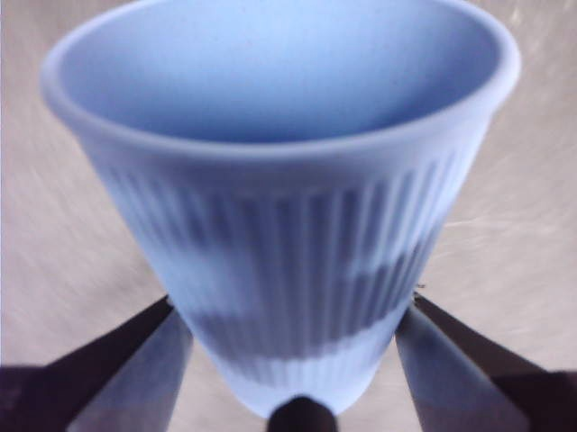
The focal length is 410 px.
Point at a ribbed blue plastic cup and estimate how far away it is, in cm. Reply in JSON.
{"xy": [273, 247], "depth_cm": 6.4}
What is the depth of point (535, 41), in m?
0.200
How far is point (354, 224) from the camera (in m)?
0.062
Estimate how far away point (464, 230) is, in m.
0.244
